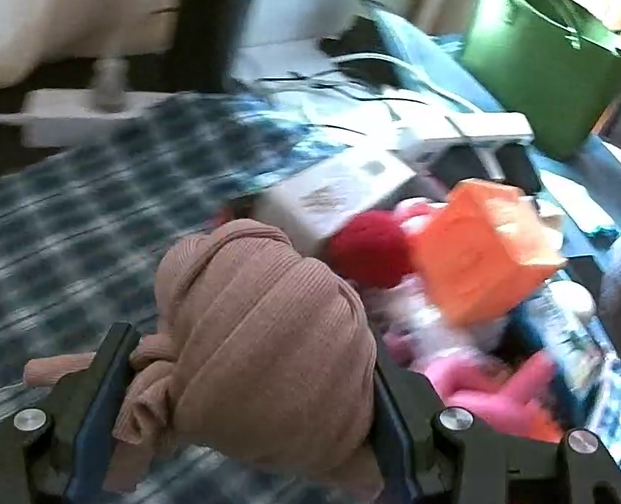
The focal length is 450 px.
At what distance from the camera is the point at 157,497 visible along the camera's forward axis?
0.178m

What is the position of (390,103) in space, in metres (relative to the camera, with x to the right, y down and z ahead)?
(0.116, -0.204, 0.603)

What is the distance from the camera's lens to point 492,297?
0.212 metres

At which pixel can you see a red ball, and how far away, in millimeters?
[372, 248], 215 millimeters

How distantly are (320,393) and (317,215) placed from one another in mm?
150

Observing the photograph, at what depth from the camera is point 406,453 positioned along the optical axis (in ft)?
0.247

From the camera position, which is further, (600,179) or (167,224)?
(600,179)

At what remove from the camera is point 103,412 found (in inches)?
3.19

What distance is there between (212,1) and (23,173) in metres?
0.200

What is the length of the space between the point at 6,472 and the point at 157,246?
0.226 metres

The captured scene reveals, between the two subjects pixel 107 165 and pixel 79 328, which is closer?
pixel 79 328

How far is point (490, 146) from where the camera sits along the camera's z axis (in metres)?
0.496

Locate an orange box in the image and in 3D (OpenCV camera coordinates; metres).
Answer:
(486, 256), at (0.086, 0.003, 0.210)

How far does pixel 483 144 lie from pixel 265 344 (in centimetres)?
47.2

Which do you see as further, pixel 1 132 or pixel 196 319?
pixel 1 132

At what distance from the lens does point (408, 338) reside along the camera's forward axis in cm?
19.9

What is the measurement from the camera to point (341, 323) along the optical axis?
3.85 inches

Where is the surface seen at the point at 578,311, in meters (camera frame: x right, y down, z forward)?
(0.263, 0.062, 0.383)

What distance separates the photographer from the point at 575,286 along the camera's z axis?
0.401 m
